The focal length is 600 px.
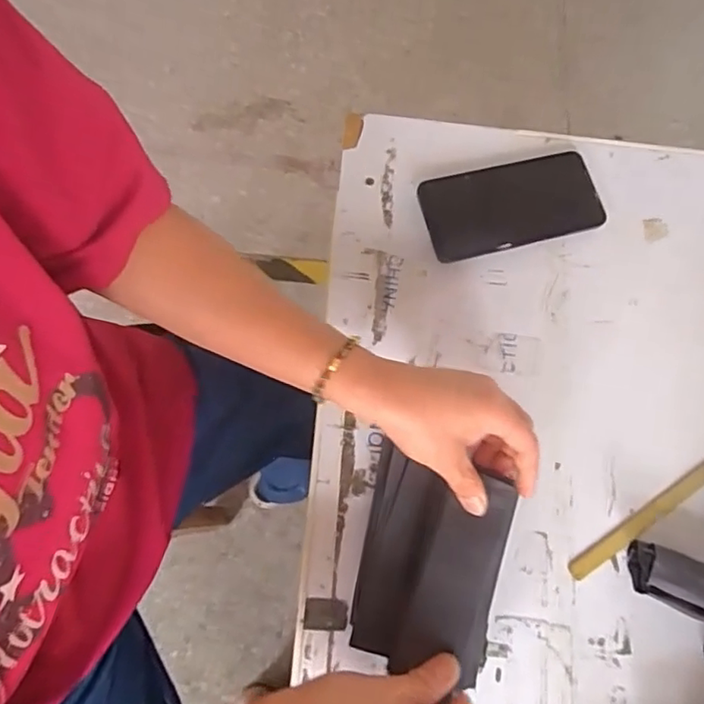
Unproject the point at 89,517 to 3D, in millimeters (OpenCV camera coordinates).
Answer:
(-153, 95, 362)

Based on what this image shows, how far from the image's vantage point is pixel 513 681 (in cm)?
46.4

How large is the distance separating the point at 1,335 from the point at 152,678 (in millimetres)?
481

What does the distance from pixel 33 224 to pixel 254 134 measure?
1.183m

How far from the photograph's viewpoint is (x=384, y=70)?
139.8cm

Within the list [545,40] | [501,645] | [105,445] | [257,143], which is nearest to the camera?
[105,445]

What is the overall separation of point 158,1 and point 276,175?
0.631m

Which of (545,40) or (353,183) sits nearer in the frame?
(353,183)

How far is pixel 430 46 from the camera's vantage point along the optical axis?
4.524ft

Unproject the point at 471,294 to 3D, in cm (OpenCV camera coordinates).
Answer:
(10.6, -5.2, 52.4)

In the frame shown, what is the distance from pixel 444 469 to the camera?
409 millimetres

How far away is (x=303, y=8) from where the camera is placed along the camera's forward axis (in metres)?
1.533

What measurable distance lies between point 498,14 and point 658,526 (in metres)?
1.234

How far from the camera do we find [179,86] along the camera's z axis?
4.635 ft

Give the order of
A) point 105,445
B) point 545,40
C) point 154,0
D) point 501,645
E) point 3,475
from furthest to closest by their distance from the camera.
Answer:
point 154,0 → point 545,40 → point 501,645 → point 105,445 → point 3,475

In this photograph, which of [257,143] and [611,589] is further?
[257,143]

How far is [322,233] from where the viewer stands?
1354mm

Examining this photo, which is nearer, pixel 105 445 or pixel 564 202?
pixel 105 445

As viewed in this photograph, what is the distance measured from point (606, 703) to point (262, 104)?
4.493 feet

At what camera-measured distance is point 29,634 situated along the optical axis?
1.135ft

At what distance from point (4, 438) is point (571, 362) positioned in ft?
1.392

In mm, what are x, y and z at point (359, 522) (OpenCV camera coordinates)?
(6, 132, 480)

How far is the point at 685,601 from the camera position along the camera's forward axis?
0.459 meters
